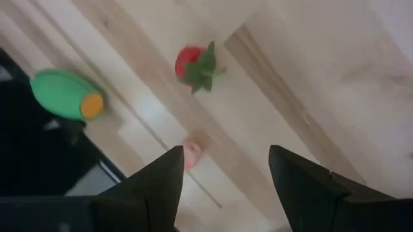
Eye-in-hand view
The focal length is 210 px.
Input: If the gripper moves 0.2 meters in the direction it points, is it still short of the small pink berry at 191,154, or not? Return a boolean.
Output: False
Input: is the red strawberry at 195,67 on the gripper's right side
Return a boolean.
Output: False
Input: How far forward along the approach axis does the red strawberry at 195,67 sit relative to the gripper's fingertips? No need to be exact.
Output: Approximately 7 centimeters
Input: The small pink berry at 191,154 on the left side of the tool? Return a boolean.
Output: True
